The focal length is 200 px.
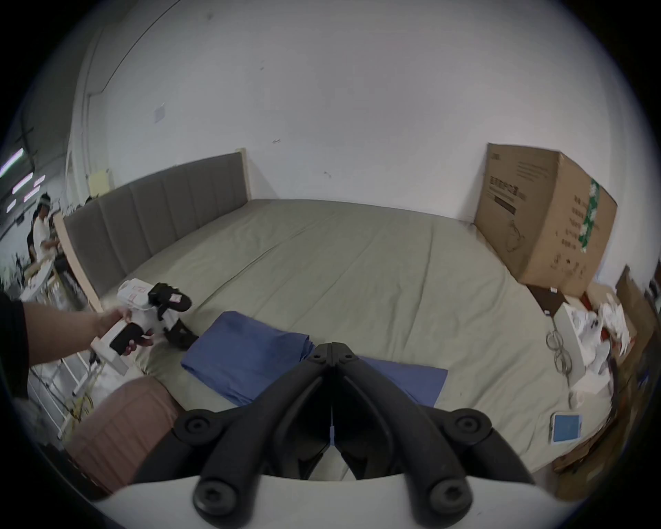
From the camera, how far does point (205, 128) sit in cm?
108.0

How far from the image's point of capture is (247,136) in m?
1.069

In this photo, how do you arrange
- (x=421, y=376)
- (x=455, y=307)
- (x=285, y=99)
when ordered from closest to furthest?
1. (x=421, y=376)
2. (x=455, y=307)
3. (x=285, y=99)

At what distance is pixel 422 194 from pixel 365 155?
401 millimetres

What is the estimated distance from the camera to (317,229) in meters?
0.796

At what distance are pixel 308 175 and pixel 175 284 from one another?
3.157ft

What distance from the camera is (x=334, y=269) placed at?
1.829 ft

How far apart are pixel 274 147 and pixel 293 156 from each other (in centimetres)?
15.0

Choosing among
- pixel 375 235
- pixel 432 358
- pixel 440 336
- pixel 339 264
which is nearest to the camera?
pixel 432 358

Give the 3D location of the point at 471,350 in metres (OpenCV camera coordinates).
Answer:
(0.300, 0.181, 0.317)

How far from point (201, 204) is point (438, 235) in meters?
1.193

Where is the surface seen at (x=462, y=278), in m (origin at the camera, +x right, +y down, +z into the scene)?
(0.411, 0.043, 0.519)

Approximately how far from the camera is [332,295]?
1.539ft

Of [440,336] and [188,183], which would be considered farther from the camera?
[188,183]

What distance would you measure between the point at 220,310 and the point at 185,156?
5.612 ft

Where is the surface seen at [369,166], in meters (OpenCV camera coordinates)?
(0.222, -0.561, 1.008)

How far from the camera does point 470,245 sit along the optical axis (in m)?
0.709

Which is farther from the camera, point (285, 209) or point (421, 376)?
point (285, 209)

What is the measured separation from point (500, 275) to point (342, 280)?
589mm

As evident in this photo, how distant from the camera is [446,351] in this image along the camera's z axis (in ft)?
1.067

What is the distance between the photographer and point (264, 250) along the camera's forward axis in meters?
0.648

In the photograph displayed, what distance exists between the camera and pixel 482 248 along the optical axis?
2.284ft

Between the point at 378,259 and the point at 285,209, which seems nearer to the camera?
the point at 378,259
